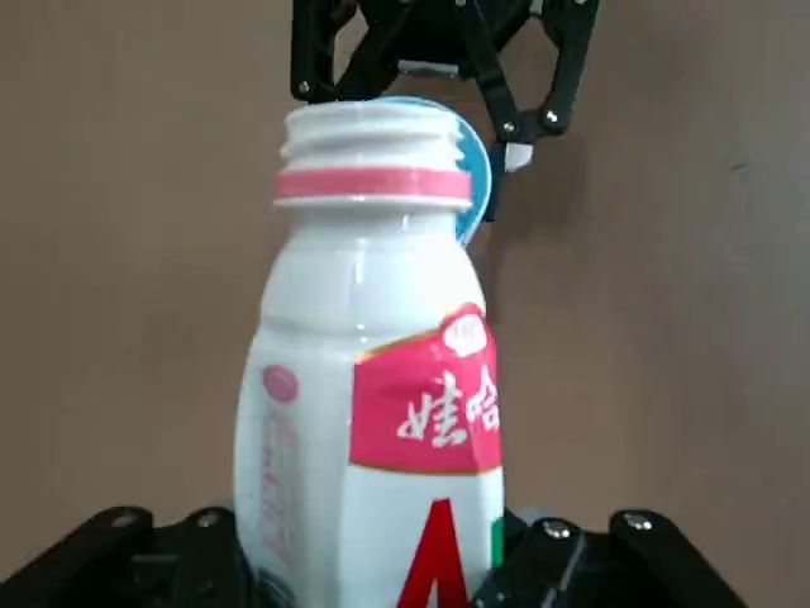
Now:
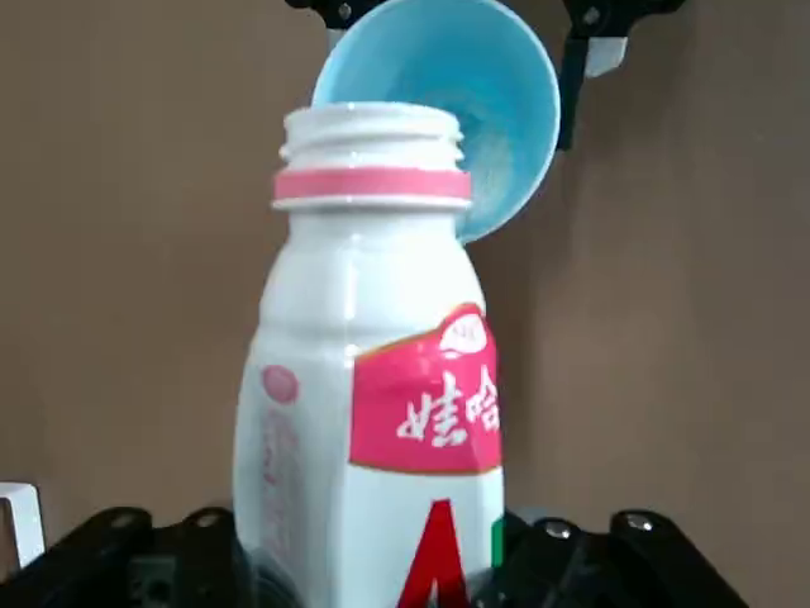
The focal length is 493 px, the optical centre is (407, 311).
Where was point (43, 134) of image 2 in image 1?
[55, 187]
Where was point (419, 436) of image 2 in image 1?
moved
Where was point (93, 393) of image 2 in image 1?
[19, 428]
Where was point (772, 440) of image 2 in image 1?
[675, 507]
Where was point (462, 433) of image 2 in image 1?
moved
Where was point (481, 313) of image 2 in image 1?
on the gripper
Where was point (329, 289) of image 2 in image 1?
moved
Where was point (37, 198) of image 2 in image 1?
[29, 237]
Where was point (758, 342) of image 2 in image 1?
[655, 415]
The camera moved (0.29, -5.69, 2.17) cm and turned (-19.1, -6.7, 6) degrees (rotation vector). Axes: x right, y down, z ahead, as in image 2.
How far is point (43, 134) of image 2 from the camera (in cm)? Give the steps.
Same point in image 1: (55, 187)
Lens distortion: small
Corrected for the turn = (55, 187) rotated by (19.1, 6.7, -6) degrees = (76, 47)
Parallax in y = 47 - 134 = -87 px
Pixels from centre = 47 - 311 = -264 px
Depth = (focal length * move down - pixels from centre * move ahead) / parallax = (493 * (-5.69) - (-264) * 2.17) / (-87) = (-2805.17 - (-572.88)) / (-87) = -2232.29 / (-87) = 25.7 cm
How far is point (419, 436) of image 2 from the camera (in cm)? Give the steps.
Same point in image 1: it moved, so can't triangulate
Depth by eye ~ 8.2 cm
